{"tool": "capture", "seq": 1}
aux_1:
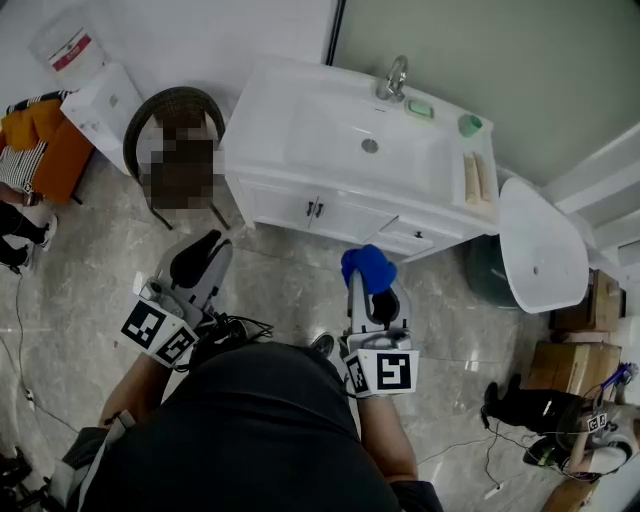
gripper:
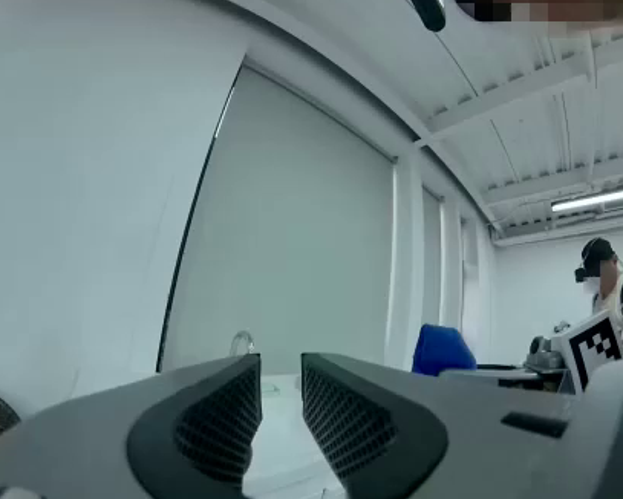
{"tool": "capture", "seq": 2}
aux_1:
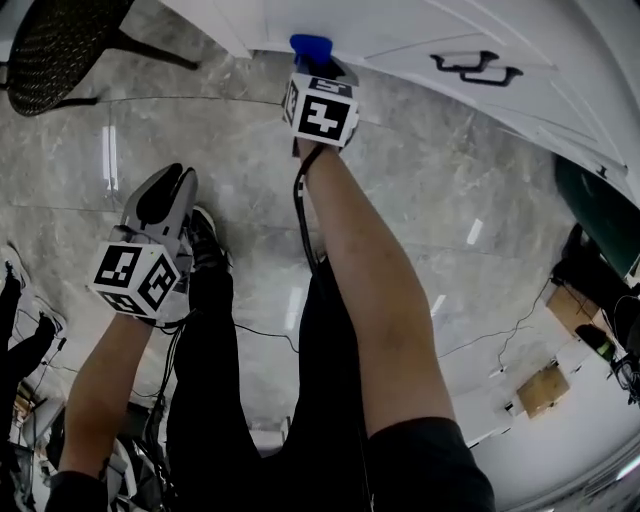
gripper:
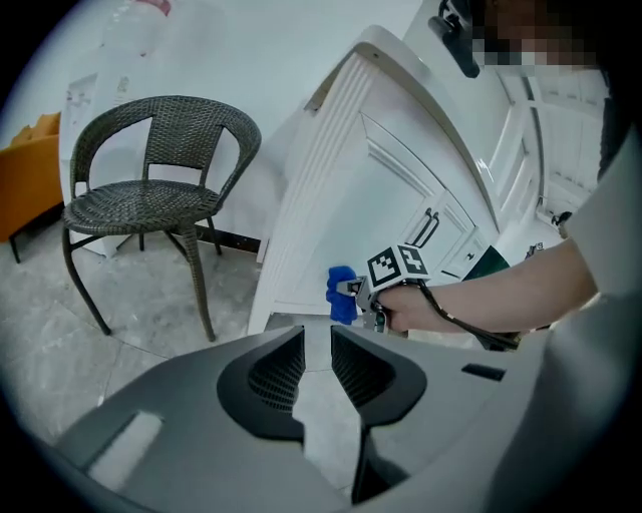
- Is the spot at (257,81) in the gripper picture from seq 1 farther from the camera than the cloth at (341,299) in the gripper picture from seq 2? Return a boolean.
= true
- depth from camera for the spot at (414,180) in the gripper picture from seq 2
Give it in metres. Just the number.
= 0.27
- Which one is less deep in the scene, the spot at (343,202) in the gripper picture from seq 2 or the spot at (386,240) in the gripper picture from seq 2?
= spot at (343,202) in the gripper picture from seq 2
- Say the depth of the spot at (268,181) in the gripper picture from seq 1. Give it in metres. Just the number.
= 1.24
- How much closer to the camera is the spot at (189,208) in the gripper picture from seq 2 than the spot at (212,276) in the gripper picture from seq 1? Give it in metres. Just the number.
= 0.74
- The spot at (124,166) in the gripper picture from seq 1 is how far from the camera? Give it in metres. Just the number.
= 0.66
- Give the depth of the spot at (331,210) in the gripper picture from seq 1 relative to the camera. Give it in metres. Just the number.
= 1.52
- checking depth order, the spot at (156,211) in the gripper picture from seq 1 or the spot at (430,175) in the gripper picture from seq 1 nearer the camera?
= spot at (156,211) in the gripper picture from seq 1
